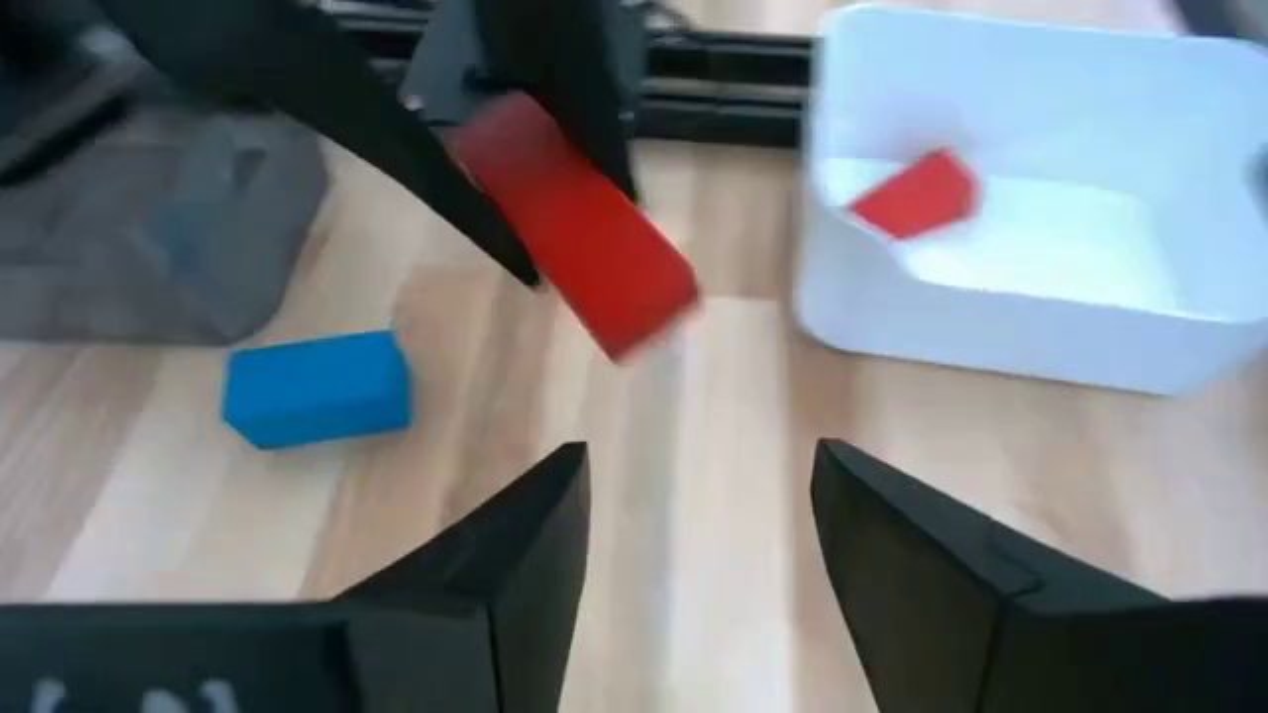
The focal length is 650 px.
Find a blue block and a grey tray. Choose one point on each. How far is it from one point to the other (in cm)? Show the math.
Blue block: at (317, 387), depth ≈ 23.7 cm
Grey tray: at (161, 218), depth ≈ 21.9 cm
Offset in the image plane ≈ 7.4 cm
Depth offset = 23.7 - 21.9 = 1.8 cm
Straight-line distance = sqrt(offset in the image plane^2 + depth offset^2) = sqrt(7.4^2 + 1.8^2) = 7.6 cm
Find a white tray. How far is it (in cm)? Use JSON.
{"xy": [1031, 218], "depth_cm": 32.7}
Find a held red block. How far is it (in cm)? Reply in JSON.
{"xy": [575, 224], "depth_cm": 14.8}
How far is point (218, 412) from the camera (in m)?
0.263
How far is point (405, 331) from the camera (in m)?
0.286
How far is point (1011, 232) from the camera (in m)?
0.322
